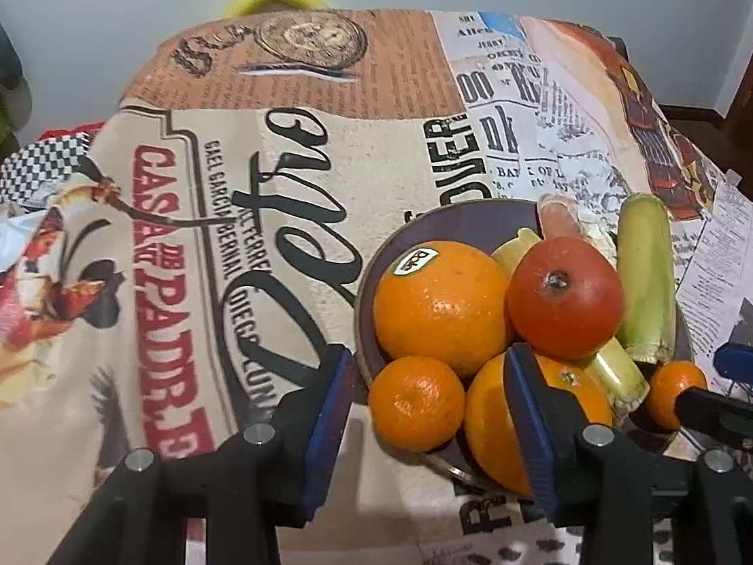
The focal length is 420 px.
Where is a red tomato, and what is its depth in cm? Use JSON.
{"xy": [564, 296], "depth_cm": 14.9}
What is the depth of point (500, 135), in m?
0.349
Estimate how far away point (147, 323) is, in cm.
19.3
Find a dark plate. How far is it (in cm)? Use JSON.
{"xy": [484, 225], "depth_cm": 26.9}
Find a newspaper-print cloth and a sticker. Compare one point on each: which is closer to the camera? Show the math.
Newspaper-print cloth: at (186, 280), depth ≈ 23.1 cm
Sticker: at (416, 259), depth ≈ 18.3 cm
Comparison: 18.3 < 23.1
Answer: sticker
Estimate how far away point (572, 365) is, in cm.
16.2
